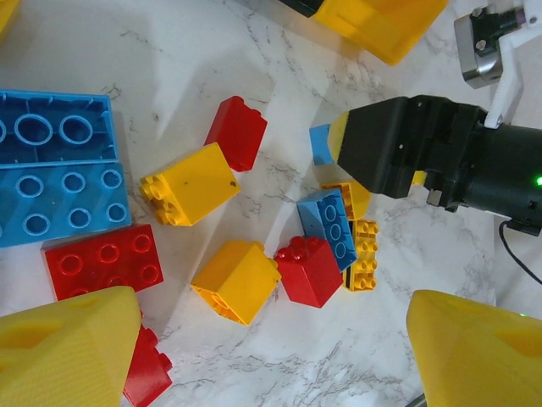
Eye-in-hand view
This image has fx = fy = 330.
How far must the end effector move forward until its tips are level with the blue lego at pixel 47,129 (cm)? 7 centimeters in the pointing direction.
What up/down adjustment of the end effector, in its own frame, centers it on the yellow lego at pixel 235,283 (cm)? The up/down move of the end effector in its own frame that lines it up with the yellow lego at pixel 235,283 is 6 centimeters down.
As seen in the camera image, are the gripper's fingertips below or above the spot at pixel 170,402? In the camera image, the gripper's fingertips are above the spot at pixel 170,402.
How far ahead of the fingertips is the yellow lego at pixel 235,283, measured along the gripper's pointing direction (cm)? I'd say 7 centimeters.
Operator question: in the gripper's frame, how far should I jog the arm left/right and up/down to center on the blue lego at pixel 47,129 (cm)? The alignment correction needed for the blue lego at pixel 47,129 in the tool frame is 10 centimeters left and 3 centimeters up.
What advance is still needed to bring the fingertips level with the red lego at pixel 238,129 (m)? About 0.14 meters.
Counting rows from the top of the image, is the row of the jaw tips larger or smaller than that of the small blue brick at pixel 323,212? The row number is larger for the jaw tips.
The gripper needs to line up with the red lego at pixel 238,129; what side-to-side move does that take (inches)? 1 inch left.
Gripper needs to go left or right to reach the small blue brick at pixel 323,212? Right.
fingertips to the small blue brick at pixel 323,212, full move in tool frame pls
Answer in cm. Move 4 centimeters right, 6 centimeters down and 15 centimeters forward.
